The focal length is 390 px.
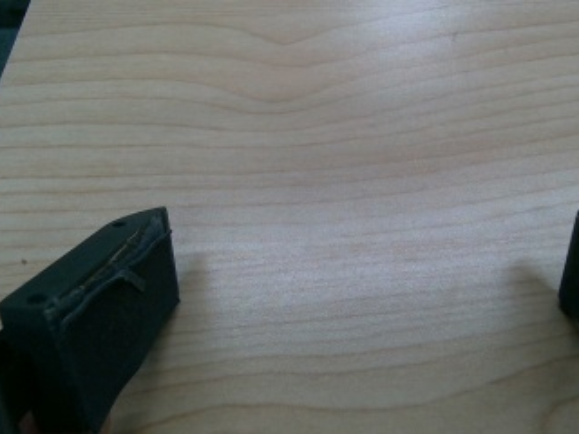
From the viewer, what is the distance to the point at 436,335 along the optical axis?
4.41 inches

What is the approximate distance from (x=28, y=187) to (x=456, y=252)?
0.498 feet

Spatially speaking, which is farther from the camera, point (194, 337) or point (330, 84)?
point (330, 84)

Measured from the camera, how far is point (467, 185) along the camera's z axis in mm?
131

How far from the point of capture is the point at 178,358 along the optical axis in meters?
0.105

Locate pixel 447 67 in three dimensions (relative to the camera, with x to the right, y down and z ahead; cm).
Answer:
(6.4, -6.1, 15.3)

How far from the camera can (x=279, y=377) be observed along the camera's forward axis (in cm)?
11.3

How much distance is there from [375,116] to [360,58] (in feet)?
0.099

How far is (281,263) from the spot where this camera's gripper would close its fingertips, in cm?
2.8

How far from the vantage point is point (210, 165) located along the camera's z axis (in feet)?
0.477

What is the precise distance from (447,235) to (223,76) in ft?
0.354

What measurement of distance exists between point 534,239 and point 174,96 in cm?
14.3

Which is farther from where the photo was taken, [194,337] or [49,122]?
[49,122]

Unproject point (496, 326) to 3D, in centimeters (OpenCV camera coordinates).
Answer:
(6.2, 3.3, 11.1)

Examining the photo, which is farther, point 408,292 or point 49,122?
point 49,122

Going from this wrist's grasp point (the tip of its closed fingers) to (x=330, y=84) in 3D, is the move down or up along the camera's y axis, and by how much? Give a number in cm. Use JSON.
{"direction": "up", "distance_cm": 6.0}

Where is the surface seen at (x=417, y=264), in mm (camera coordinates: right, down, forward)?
(41, 15, 122)

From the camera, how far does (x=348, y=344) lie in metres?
0.114

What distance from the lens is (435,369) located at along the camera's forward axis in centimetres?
10.8

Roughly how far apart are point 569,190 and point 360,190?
2.83 inches

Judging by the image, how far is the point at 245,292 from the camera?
0.124m

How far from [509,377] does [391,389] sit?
34mm

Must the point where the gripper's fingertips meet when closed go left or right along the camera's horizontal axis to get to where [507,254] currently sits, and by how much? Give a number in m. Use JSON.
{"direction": "right", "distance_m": 0.049}

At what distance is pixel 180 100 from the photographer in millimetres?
160

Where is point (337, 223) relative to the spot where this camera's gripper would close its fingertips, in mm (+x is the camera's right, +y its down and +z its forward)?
(-5, -5, 18)
